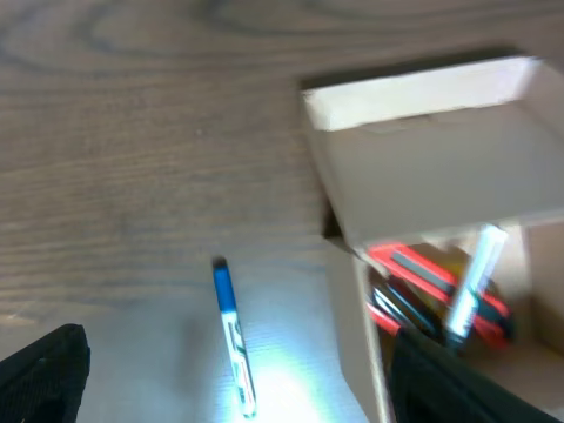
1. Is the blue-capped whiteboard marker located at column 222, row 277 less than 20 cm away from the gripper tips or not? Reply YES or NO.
NO
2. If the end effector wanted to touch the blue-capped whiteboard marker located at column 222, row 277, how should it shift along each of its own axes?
left 1.0 cm, then down 13.3 cm, then forward 21.4 cm
